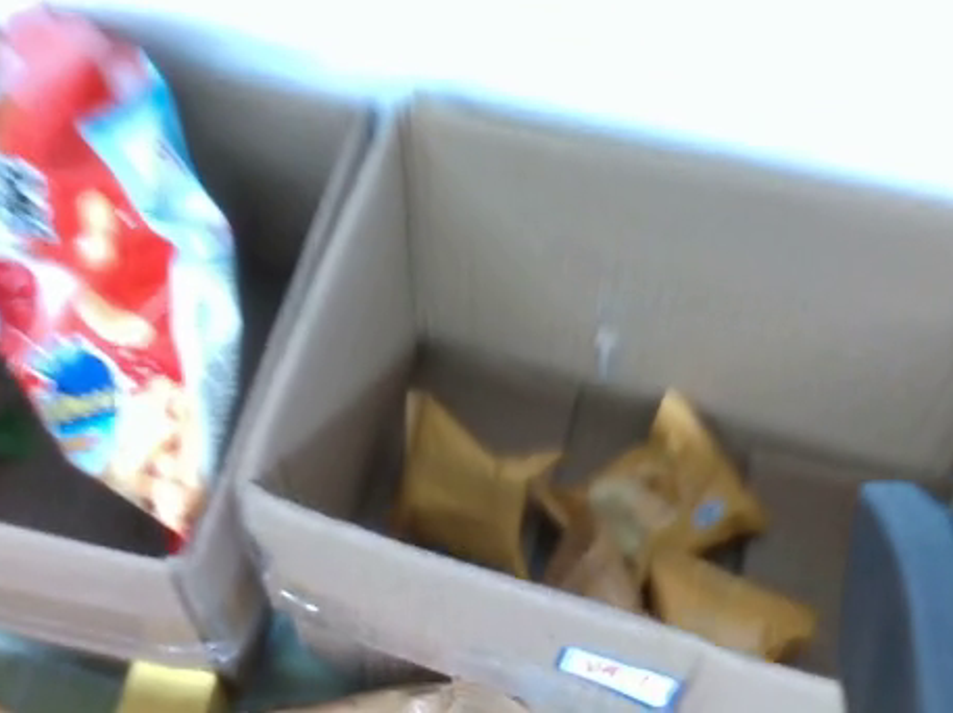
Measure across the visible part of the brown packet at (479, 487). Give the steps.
Actual size ≈ 5.9 cm
Endpoints: (405, 464), (533, 504)
Size in the image = √((533 − 405)² + (504 − 464)²) = 134 px
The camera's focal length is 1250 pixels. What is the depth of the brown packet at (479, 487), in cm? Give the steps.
Depth = focal length × actual size / size in the image = 1250 × 5.9 / 134 = 55.0 cm
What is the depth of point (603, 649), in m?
0.393
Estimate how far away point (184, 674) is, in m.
0.500
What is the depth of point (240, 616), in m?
0.475
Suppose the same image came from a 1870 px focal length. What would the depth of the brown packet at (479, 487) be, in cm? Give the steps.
Depth = focal length × actual size / size in the image = 1870 × 5.9 / 134 = 82.3 cm
